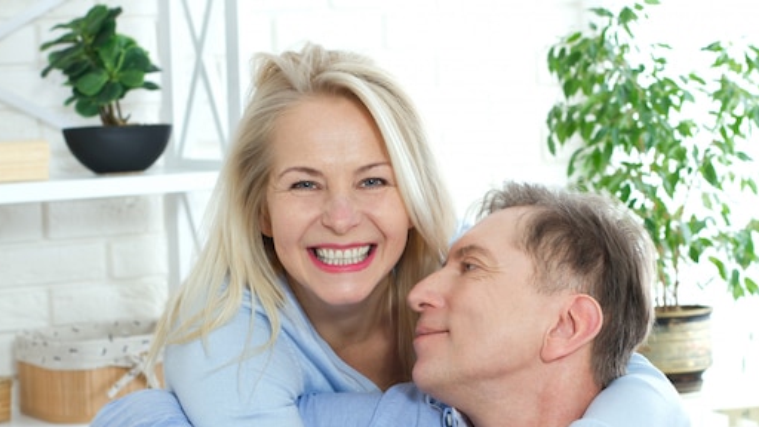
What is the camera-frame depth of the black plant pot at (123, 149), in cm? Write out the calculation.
Edge pixels: (64, 138), (170, 135)
True size across the line of sight ≈ 19.1 cm
Apparent size = √((170 − 64)² + (138 − 135)²) = 106 px
Focal length ≈ 1410 px
Depth = focal length × true size ÷ apparent size = 1410 × 19.1 ÷ 106 = 254.1 cm
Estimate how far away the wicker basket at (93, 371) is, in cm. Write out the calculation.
Edge pixels: (17, 380), (148, 380)
True size across the line of sight ≈ 23.8 cm
Apparent size = 148 − 17 = 131 px
Depth = focal length × true size ÷ apparent size = 1410 × 23.8 ÷ 131 = 256.2 cm
